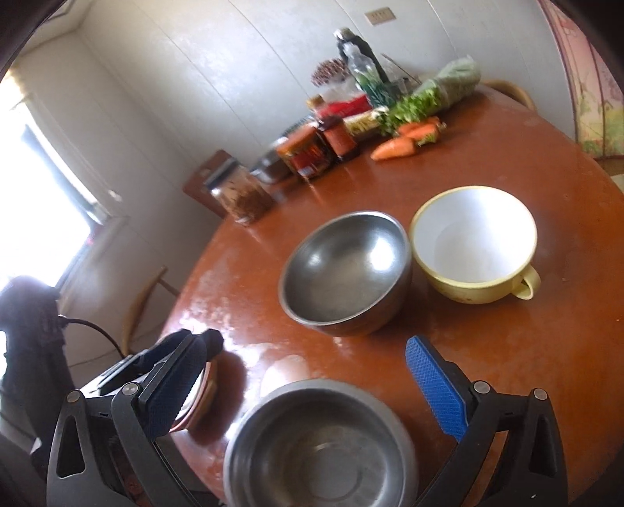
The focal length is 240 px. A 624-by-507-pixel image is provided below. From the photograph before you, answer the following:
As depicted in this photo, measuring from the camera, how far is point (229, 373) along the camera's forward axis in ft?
0.901

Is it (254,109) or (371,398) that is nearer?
(371,398)

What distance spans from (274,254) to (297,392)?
261 mm

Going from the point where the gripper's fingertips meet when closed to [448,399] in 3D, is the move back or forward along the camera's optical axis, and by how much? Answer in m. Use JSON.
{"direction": "back", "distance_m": 0.063}

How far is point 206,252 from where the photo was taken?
60.1 centimetres

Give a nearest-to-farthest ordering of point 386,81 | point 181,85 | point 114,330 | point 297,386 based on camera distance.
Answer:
point 297,386 → point 386,81 → point 114,330 → point 181,85

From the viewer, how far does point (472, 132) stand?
11.99 inches

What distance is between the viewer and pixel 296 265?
236 mm

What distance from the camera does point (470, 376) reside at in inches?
5.30

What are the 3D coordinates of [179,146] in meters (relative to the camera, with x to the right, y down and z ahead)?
(-0.855, -0.805, 1.297)

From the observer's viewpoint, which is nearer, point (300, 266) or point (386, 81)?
point (300, 266)

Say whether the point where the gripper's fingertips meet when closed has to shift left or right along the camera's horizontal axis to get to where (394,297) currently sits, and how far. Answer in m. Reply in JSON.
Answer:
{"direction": "right", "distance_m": 0.059}

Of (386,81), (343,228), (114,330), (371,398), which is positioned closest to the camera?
(371,398)

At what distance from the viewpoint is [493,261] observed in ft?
0.558

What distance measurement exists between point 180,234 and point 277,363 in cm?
125.2

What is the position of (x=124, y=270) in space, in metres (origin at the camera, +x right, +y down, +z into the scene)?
(-0.887, 0.018, 0.921)

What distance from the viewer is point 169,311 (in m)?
1.065

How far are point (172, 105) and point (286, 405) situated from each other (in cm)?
164.0

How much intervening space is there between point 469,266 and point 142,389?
0.243 meters

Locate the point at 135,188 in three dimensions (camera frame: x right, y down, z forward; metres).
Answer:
(-0.936, -0.424, 1.018)

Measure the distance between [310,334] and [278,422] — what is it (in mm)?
102

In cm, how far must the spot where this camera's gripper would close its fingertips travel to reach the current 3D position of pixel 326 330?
4.6

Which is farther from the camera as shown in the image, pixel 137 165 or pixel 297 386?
pixel 137 165

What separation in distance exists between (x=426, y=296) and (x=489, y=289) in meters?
0.074

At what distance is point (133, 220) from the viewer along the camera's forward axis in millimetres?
995

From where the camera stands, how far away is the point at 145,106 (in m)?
1.047

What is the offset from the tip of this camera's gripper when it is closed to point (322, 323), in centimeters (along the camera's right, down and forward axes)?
(0.9, 0.4, 3.7)
